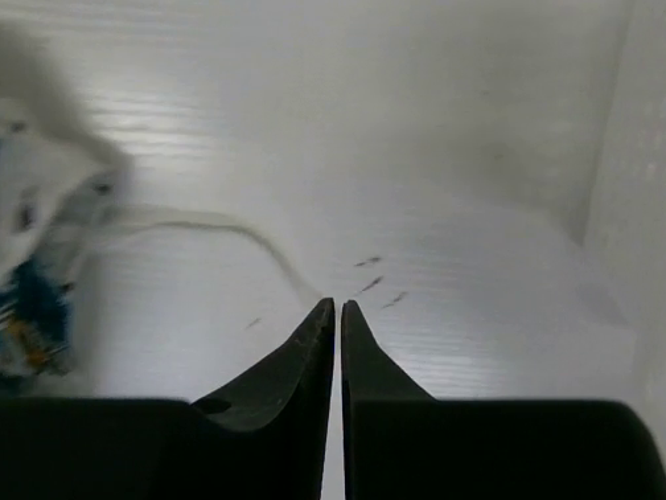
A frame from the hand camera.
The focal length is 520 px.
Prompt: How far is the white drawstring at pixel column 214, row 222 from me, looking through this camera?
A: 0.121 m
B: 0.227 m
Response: B

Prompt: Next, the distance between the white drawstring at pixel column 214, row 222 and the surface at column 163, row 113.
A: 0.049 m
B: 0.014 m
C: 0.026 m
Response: A

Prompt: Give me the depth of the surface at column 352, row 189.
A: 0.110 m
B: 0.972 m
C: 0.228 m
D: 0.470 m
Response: C

